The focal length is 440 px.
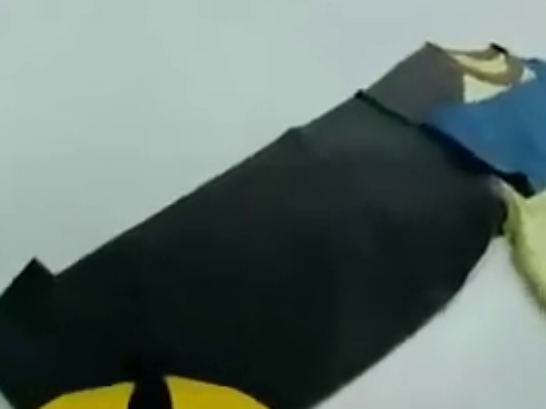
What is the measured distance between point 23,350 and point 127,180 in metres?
0.10

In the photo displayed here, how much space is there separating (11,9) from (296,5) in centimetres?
30.1

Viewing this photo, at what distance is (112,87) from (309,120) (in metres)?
0.13

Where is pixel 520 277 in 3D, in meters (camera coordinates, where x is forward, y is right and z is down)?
(0.211, 0.138, 0.039)

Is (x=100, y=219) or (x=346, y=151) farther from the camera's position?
(x=346, y=151)

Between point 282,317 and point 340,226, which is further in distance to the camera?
point 340,226

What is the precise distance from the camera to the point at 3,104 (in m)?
0.25

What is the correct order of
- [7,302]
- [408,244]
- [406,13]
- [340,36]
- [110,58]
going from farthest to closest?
1. [406,13]
2. [340,36]
3. [110,58]
4. [408,244]
5. [7,302]

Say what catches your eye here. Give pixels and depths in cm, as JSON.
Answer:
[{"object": "garment", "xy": [311, 250], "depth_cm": 19.7}, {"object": "white table", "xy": [83, 65], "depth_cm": 29.2}]

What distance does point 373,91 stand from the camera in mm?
310

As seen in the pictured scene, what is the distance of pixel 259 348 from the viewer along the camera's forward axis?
161 mm

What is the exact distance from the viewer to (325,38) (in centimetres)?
37.3

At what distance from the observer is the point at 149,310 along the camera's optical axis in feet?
0.53

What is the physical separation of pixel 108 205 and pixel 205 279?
0.213 feet

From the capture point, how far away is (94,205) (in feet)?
0.66

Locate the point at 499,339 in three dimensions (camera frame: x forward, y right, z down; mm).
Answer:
(184, 112, 63)

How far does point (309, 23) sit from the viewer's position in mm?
392

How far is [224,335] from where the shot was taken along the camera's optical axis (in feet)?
0.53
